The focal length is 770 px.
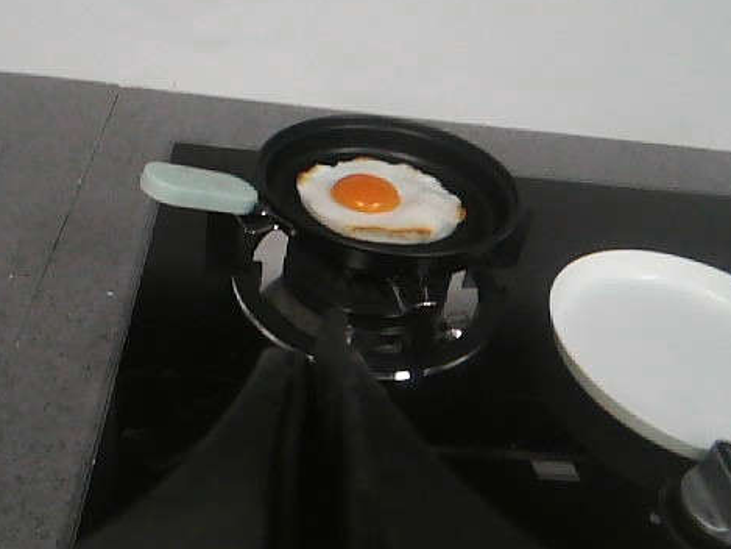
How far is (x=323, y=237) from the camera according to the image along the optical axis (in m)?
0.41

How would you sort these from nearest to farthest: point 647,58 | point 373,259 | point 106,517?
point 106,517 < point 373,259 < point 647,58

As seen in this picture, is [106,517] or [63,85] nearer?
[106,517]

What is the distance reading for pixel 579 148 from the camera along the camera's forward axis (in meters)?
0.73

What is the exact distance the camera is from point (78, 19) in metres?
0.64

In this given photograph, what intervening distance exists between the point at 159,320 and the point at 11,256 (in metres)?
0.11

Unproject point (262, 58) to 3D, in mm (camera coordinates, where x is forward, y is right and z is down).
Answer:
(680, -93, -195)

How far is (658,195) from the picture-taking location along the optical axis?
0.68 metres

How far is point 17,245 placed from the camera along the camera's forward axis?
0.49 metres

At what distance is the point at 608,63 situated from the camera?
0.71 metres

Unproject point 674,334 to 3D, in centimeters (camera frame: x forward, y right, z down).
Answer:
(52.1, 20.0, 3.8)

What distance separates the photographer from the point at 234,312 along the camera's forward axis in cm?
47.6

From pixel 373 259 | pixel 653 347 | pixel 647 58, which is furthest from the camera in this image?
pixel 647 58

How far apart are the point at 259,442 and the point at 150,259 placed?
1.425 ft

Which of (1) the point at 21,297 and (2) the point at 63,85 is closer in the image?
(1) the point at 21,297

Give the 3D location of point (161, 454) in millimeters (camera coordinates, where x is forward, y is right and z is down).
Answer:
(389, -103, 91)

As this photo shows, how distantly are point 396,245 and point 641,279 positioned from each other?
0.710ft

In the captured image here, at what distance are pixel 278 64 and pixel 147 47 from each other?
117 millimetres

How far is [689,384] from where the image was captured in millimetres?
484

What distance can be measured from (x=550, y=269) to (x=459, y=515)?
20.07 inches

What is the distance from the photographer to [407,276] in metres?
0.42

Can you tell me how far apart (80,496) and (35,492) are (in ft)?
0.07

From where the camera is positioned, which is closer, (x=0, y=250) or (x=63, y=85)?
(x=0, y=250)
